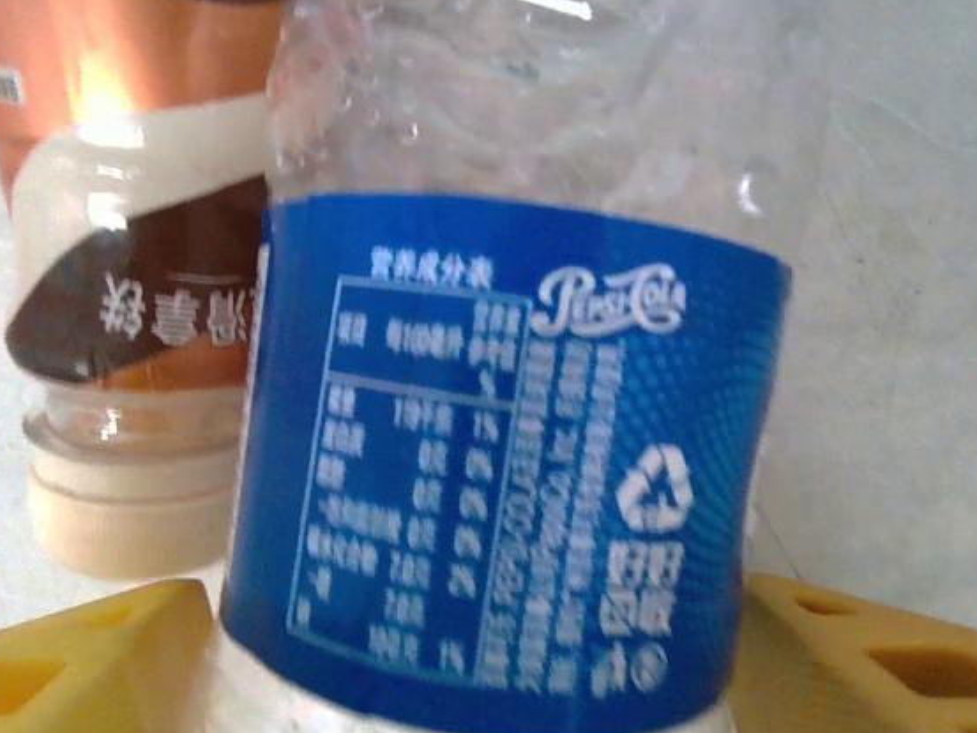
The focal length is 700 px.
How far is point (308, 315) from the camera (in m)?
0.065
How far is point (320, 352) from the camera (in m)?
0.063
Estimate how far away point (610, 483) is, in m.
0.060
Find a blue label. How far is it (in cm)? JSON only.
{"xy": [507, 396], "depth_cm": 5.9}
